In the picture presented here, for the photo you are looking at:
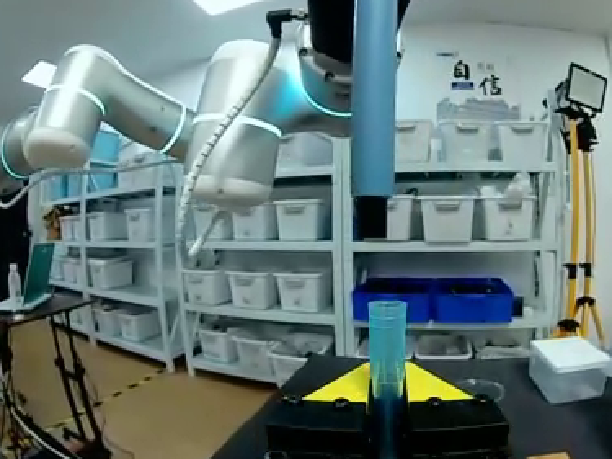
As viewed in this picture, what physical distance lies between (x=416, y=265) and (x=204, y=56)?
2646mm

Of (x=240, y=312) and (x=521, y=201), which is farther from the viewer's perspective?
(x=240, y=312)

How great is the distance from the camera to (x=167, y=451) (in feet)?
4.408

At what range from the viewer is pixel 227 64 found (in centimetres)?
33.5

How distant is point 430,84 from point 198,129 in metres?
2.297

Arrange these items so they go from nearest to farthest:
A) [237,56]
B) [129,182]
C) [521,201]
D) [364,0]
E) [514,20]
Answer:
[364,0] → [237,56] → [521,201] → [514,20] → [129,182]

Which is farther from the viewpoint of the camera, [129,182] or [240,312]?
[129,182]

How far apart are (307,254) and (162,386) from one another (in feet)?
4.651

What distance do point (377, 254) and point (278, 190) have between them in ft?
2.769

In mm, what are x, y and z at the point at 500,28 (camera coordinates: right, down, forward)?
(1366, -1577, 1991)

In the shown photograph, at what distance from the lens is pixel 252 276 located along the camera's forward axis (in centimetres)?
208.8

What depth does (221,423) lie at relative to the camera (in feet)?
5.389

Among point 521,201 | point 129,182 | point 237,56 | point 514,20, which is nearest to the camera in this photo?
point 237,56

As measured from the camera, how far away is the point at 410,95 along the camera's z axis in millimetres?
2249

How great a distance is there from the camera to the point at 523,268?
76.12 inches

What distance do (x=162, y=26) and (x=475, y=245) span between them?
111.75 inches

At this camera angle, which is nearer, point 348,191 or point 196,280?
point 348,191

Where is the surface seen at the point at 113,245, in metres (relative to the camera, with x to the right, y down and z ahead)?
(-1.661, 0.117, 2.601)

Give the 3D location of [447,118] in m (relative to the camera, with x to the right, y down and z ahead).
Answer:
(0.942, -0.780, 2.136)

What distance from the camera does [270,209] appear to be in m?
2.126

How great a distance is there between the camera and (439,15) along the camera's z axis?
2.083 meters

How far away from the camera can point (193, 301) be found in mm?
2254

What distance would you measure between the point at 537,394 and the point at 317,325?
1.849 m
